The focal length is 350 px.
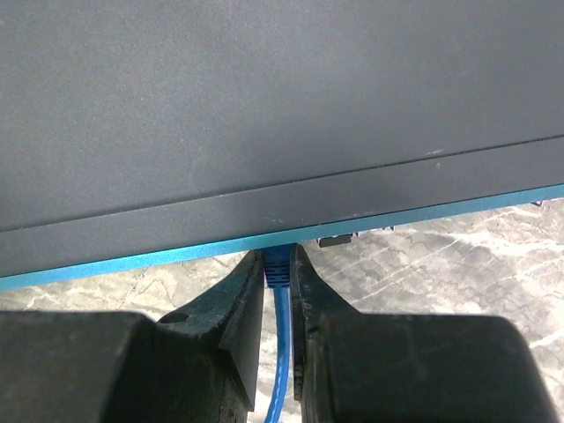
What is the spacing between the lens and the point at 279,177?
0.10 m

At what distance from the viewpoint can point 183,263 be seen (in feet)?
0.53

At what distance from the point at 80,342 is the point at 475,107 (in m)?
0.11

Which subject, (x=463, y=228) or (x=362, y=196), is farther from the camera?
(x=463, y=228)

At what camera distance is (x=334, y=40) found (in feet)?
0.30

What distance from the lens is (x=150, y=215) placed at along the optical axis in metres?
0.11

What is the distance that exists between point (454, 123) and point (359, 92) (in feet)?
0.10

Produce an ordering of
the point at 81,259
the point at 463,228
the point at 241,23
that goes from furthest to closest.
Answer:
the point at 463,228, the point at 81,259, the point at 241,23

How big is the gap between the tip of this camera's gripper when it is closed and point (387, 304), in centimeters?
6.6

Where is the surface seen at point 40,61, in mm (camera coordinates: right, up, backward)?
(-68, 41, -94)

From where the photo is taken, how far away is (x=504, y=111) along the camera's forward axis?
100 millimetres

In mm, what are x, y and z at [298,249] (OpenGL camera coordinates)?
(4, -16, -136)

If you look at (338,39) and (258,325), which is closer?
(338,39)

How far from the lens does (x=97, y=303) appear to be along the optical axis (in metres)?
0.17

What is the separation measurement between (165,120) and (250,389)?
81mm

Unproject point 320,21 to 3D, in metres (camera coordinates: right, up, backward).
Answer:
(0.008, 0.050, -0.092)

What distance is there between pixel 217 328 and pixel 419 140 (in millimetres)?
76

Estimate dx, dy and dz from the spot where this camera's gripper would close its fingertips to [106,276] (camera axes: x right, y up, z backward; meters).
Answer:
(-0.080, -0.013, -0.013)

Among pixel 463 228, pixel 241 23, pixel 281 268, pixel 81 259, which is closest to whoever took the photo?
pixel 241 23

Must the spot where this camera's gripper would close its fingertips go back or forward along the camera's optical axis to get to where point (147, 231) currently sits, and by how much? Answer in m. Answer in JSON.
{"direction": "back", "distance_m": 0.040}

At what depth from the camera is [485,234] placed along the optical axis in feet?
0.54

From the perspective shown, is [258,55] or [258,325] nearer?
[258,55]

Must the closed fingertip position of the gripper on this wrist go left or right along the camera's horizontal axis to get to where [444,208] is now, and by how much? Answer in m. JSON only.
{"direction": "right", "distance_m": 0.055}

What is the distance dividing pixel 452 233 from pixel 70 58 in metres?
0.16

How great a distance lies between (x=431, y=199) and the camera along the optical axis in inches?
4.23

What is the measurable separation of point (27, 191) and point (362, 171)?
0.10 meters

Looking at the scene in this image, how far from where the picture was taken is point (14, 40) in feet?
0.30
